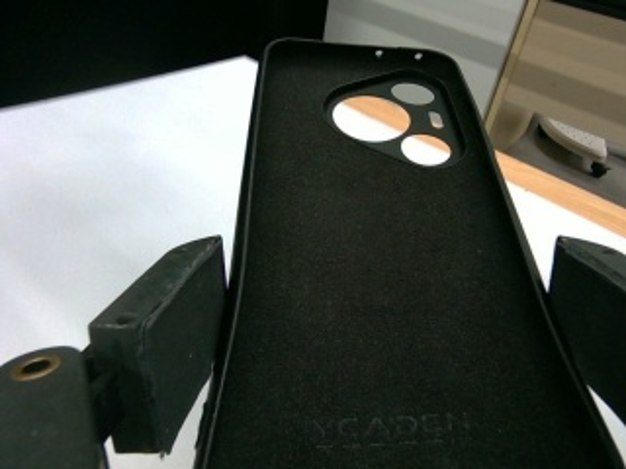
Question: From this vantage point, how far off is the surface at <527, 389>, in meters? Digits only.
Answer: 0.077

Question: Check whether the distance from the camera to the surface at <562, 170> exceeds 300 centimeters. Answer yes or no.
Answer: no

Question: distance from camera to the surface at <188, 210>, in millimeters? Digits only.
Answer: 329

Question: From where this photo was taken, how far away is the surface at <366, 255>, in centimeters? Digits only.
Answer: 9.9

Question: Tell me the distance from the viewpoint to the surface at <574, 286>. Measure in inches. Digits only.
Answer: 3.1

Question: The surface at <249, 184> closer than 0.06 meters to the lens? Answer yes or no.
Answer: no

